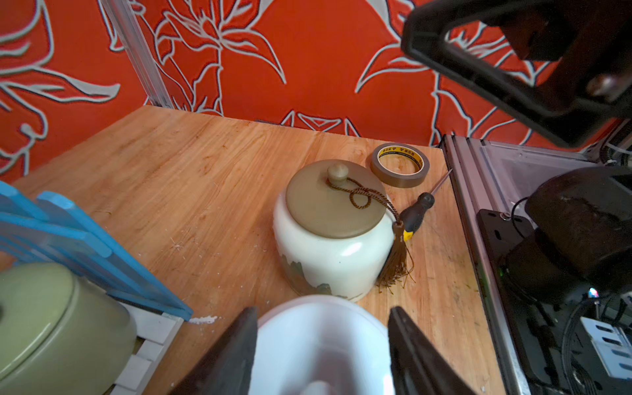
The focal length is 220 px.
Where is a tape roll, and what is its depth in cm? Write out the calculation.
Location: (398, 180)
Edges: (371, 158), (427, 172)
Apparent size = sqrt((427 - 371)^2 + (172 - 158)^2) = 58 px
True size ≈ 9.5 cm
Depth = focal length * true size / apparent size = 220 * 9.5 / 58 = 36.0 cm
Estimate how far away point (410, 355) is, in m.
0.068
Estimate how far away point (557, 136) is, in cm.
9.0
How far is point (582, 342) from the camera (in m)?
0.217
